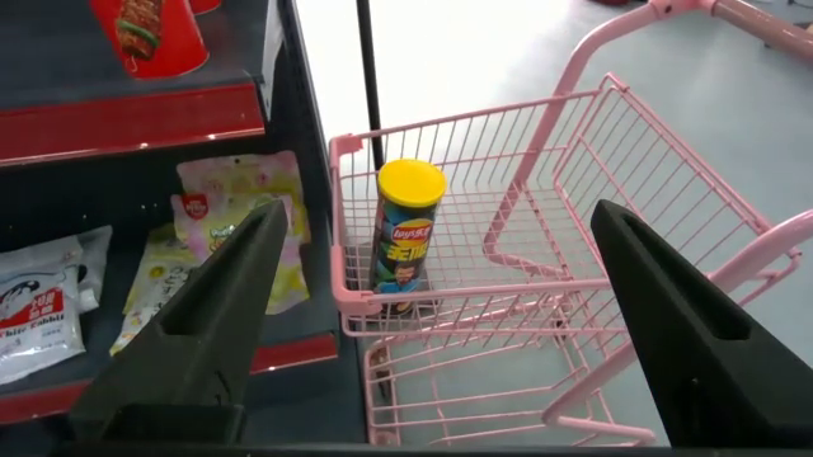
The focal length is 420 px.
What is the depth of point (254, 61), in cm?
34.5
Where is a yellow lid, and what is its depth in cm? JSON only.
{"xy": [410, 178], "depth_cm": 41.1}
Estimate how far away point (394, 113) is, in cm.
199.9
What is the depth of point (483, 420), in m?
0.99
